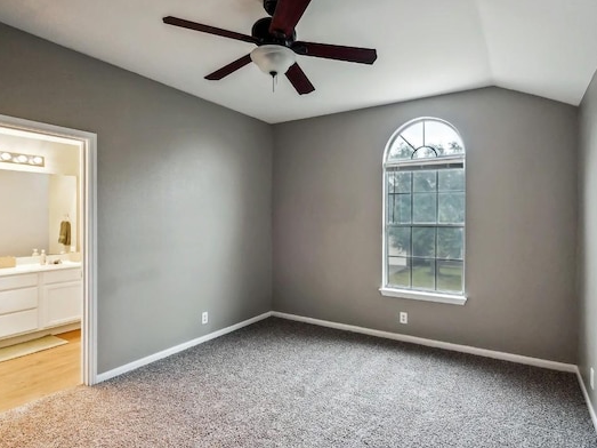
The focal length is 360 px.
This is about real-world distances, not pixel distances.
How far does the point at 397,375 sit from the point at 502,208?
1.86 metres

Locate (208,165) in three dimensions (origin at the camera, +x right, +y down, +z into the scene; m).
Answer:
(-0.99, -0.65, 4.05)

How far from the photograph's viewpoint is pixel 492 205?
3.46 m

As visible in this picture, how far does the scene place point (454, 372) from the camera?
315 centimetres

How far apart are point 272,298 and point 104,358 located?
2.27 meters

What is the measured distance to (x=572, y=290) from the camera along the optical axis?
10.2 feet

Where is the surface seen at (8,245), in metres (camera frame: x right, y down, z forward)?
(-3.39, 0.25, 4.38)

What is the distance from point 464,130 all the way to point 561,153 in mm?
870

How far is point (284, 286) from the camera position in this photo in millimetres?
4887

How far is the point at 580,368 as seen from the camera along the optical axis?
290 cm

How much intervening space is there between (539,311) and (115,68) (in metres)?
4.34

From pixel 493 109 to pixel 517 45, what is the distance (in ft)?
3.63

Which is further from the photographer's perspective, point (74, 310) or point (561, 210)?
point (74, 310)

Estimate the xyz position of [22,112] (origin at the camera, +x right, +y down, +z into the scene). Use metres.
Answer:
(-1.95, -0.79, 2.64)

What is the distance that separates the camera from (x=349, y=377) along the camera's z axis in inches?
122

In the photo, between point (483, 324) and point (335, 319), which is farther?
point (335, 319)

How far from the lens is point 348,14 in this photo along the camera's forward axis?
2.29 metres

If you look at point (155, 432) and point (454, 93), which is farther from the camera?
point (454, 93)

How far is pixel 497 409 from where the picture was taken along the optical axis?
99.4 inches

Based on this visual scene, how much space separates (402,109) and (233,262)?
262 centimetres

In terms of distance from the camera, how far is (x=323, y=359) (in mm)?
3495

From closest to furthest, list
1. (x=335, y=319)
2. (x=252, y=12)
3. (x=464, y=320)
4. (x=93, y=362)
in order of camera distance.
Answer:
(x=252, y=12) < (x=93, y=362) < (x=464, y=320) < (x=335, y=319)

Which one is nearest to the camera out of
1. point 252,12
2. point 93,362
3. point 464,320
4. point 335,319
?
point 252,12
